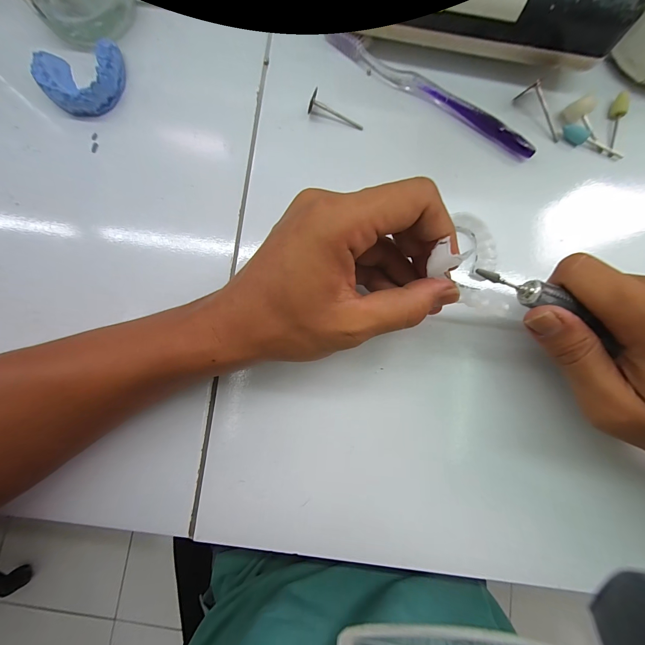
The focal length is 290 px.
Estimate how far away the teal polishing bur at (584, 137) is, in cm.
22.3
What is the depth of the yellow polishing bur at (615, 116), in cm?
22.5
